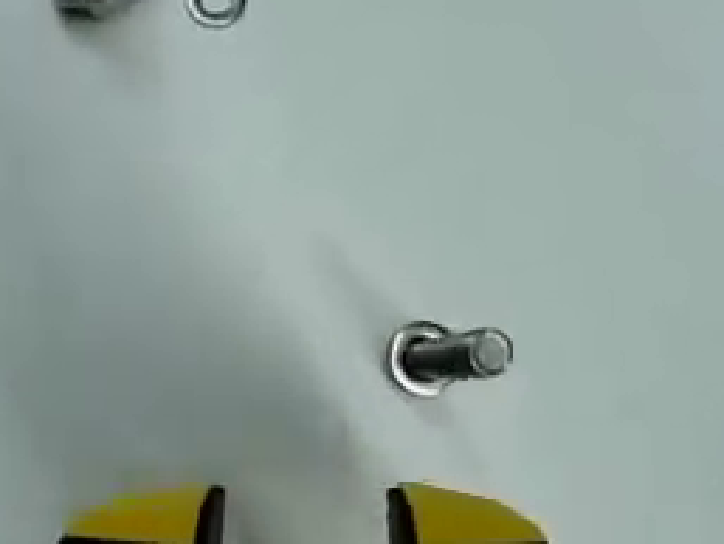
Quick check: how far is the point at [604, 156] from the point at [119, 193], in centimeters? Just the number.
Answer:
15.6
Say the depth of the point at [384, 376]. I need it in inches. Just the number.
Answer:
6.5
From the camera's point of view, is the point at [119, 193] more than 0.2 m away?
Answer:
No.
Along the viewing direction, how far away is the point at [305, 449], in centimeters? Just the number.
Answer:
15.8
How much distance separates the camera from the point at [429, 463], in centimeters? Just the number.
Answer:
16.2
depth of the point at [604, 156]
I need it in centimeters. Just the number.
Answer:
18.9
